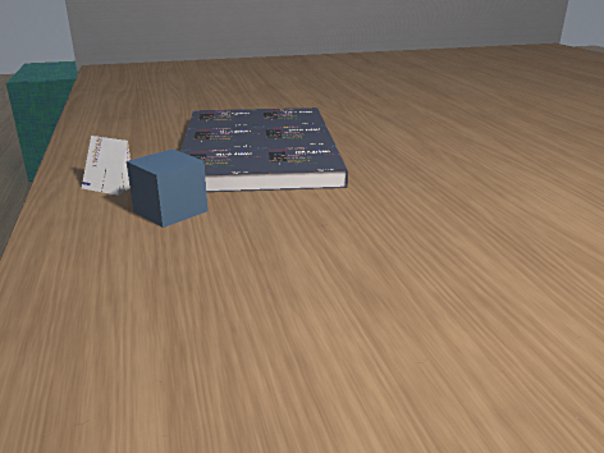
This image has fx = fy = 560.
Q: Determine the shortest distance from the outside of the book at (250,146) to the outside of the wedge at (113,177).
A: 4.3 cm
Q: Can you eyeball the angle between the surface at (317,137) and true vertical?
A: 90 degrees
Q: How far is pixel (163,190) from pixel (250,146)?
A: 17.4 cm
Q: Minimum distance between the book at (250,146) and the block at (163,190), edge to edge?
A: 0.9 cm
